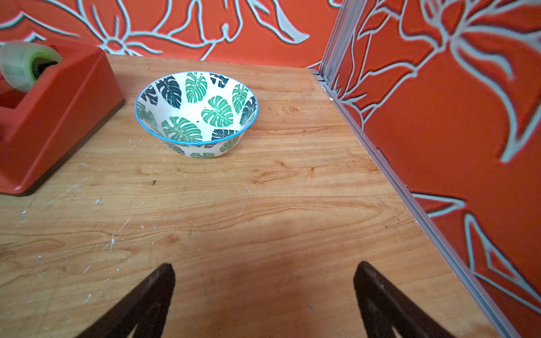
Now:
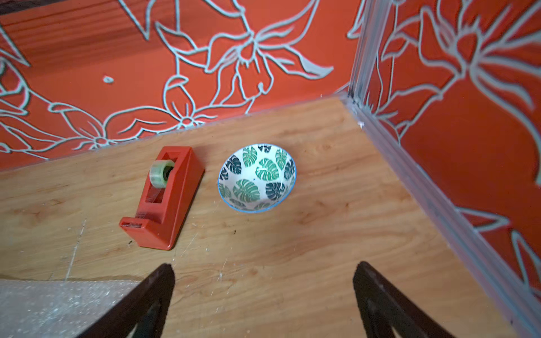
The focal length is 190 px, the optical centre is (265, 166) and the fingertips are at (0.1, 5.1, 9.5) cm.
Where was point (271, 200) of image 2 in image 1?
[217, 143]
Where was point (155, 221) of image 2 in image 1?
out of view
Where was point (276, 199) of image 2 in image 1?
[225, 145]
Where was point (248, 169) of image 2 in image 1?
[192, 105]
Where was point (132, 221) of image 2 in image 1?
out of view
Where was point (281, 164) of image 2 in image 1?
[239, 105]
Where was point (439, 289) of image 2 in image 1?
[410, 268]
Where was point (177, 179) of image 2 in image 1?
[61, 81]
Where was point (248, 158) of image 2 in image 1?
[193, 89]
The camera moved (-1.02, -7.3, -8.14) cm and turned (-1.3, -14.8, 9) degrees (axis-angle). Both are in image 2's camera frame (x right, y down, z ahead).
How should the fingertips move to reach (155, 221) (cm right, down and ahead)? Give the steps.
Same point in image 1: out of view, so can't triangulate
Depth by eye ≈ 27.9 cm
Right of the camera ≈ -16.2 cm
Down from the camera ≈ 7.6 cm
Offset = (right, down, depth) − fingertips = (-16.2, 7.6, 27.9) − (0.1, 5.1, 9.5) = (-16.3, 2.5, 18.4) cm
Between the fingers? no
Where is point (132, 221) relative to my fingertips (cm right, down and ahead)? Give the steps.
Same point in image 1: out of view, so can't triangulate
Depth by eye ≈ 26.6 cm
Right of the camera ≈ -18.7 cm
Down from the camera ≈ 7.3 cm
Offset = (right, down, depth) − fingertips = (-18.7, 7.3, 26.6) − (0.1, 5.1, 9.5) = (-18.8, 2.2, 17.1) cm
Between the fingers? no
